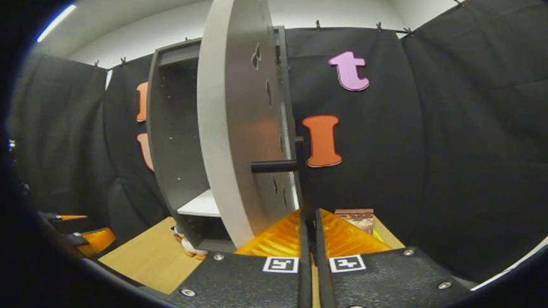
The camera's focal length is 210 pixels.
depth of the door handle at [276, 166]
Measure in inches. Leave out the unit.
4.9
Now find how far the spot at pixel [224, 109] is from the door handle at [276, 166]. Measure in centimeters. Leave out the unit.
5.3
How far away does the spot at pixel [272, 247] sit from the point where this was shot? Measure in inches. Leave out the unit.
3.6
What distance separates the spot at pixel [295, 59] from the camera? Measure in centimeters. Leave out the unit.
61.4
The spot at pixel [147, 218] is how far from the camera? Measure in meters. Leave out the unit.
0.763
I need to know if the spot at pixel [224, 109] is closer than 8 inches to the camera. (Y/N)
Y.
